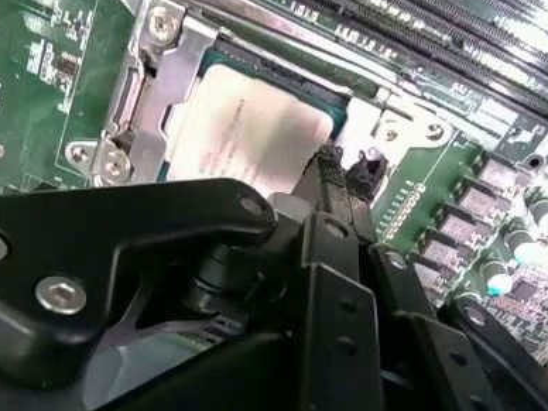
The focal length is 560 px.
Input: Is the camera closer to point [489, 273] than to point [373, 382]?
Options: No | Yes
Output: No
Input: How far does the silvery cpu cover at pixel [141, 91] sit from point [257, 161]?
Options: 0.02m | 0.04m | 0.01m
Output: 0.04m
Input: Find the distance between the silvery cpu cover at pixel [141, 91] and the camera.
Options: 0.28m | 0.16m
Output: 0.16m
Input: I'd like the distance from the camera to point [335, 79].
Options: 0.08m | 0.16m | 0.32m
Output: 0.16m
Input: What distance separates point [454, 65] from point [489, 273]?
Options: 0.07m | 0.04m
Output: 0.07m
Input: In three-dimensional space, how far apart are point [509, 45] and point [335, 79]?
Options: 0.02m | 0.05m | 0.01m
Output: 0.05m
